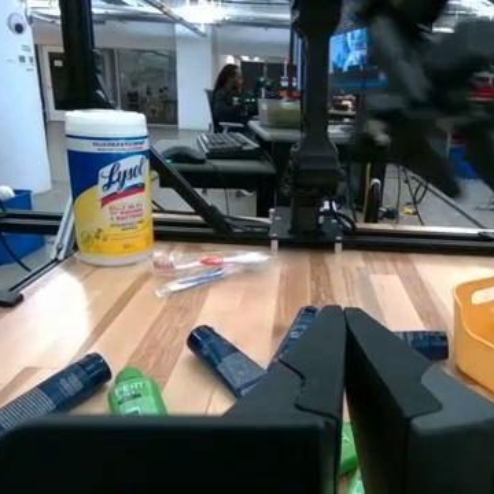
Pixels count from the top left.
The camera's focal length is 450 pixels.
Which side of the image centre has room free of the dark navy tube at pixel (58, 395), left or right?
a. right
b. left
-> a
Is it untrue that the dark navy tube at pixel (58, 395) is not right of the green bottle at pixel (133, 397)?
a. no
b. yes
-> a
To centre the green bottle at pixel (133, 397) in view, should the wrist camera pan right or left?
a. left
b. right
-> a
